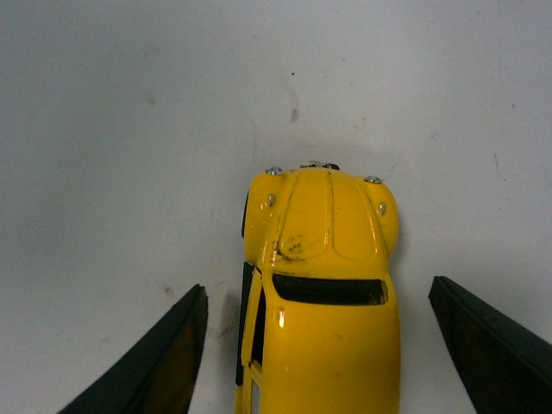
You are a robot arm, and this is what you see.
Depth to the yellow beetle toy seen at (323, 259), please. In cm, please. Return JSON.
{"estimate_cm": 9.4}
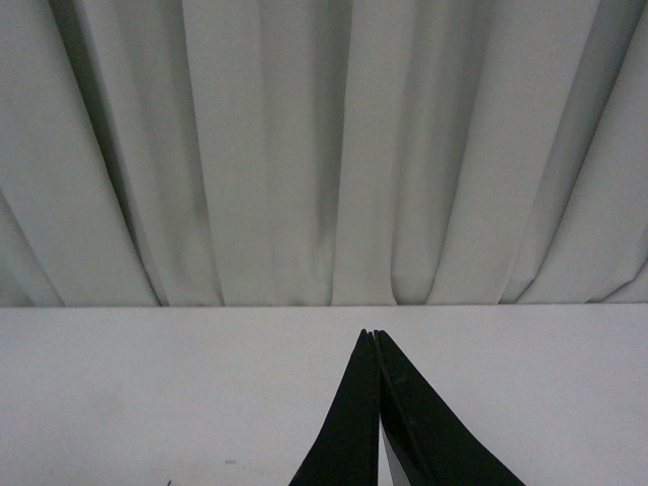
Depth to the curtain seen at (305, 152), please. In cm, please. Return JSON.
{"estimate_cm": 41.2}
